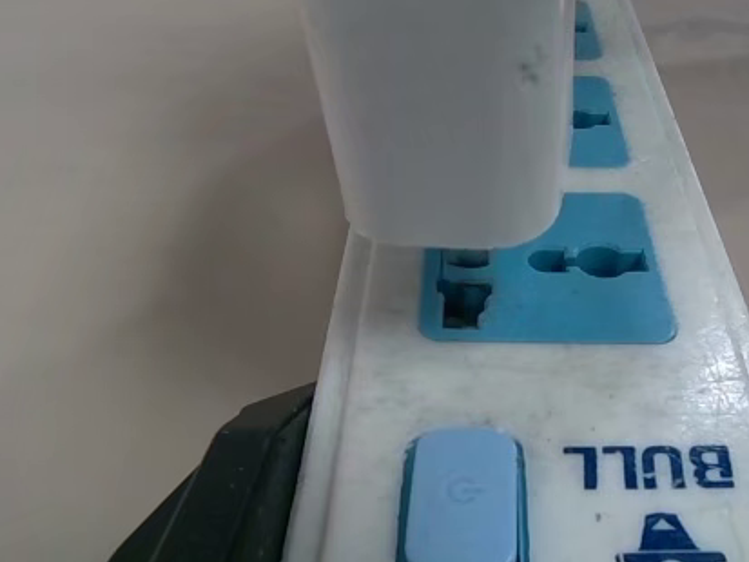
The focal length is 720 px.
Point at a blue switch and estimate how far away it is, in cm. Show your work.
Pixel: (461, 512)
Opposite edges: (399, 517), (526, 517)
Size in pixels = 526 − 399 = 127 px
Physical size ≈ 1.3 cm
Distance from the camera = focal length × physical size / size in pixels = 720 × 1.3 / 127 = 7.4 cm
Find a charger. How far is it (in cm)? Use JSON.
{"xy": [437, 80], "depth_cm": 6.5}
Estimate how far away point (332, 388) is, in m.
0.09
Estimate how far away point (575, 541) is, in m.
0.07
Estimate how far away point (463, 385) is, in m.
0.09
